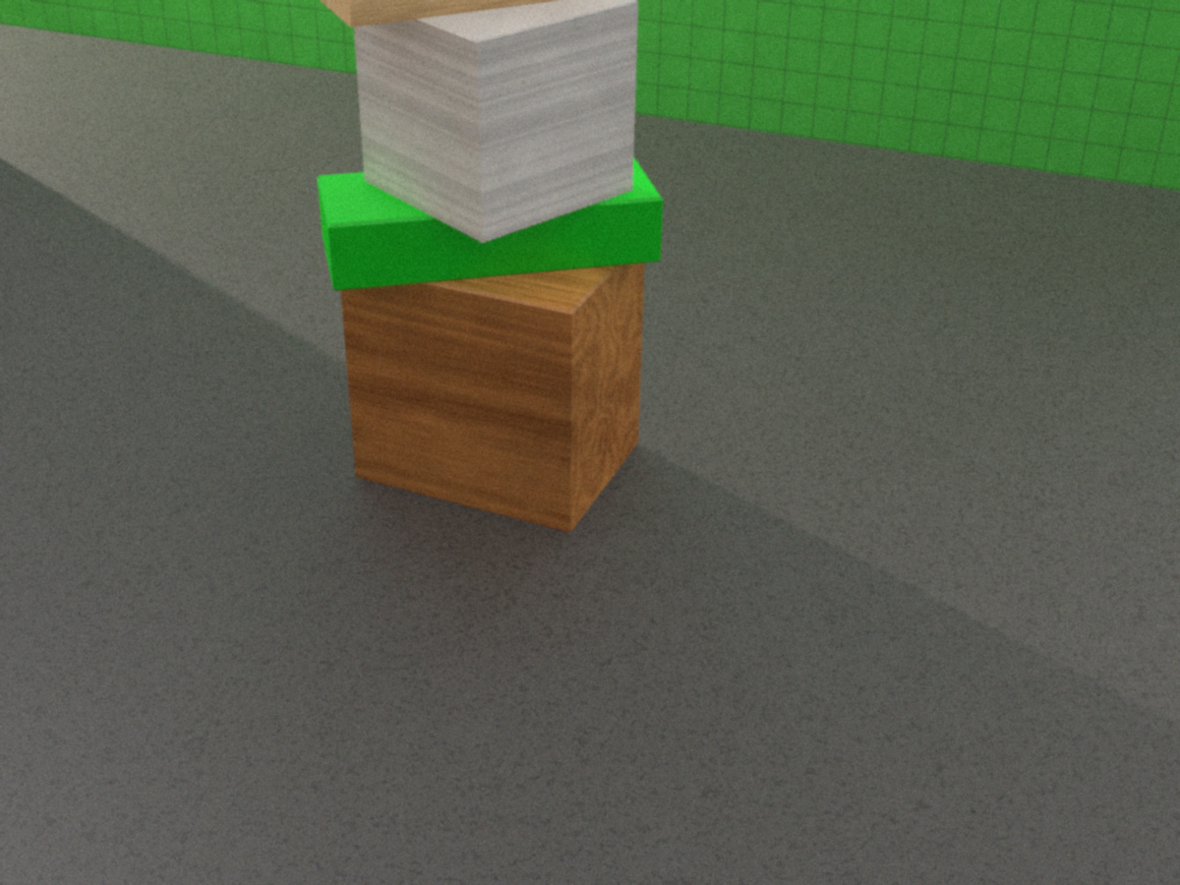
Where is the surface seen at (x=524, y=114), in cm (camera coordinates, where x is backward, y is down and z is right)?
(-45.3, -9.6, -1.9)

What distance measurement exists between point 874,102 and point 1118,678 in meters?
0.69

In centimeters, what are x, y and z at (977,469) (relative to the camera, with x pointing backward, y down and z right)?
(-55.9, 1.0, 14.0)

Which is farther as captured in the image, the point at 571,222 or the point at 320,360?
the point at 320,360

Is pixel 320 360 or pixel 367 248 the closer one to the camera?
pixel 367 248

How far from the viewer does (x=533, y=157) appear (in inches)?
18.21

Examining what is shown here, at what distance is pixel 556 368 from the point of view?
489mm

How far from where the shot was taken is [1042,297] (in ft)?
2.22

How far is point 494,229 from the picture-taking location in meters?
0.46

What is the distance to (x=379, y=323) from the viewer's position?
509mm

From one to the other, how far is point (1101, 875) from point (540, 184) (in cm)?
25.0

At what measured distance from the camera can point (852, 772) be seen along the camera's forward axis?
1.403ft

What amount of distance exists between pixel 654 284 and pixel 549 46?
9.48 inches

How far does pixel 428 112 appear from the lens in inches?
18.12

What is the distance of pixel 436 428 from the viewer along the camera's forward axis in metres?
0.52

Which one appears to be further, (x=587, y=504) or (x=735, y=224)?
(x=735, y=224)

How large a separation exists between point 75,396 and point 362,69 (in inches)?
7.78
